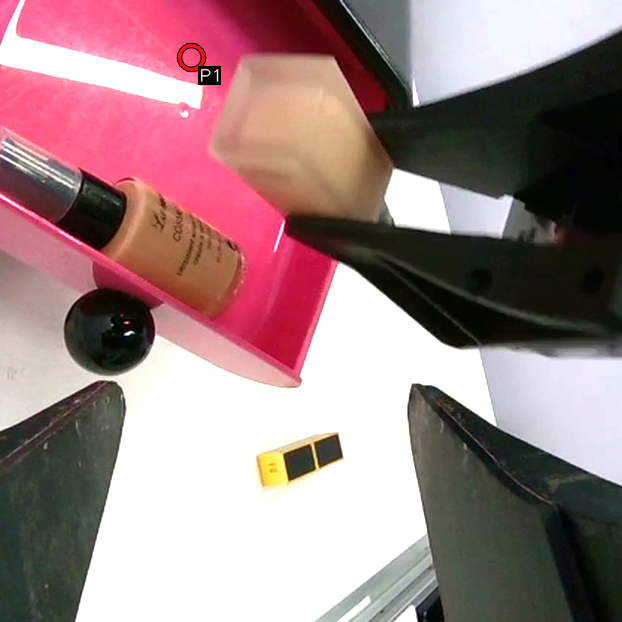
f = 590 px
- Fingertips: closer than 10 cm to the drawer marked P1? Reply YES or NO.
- NO.
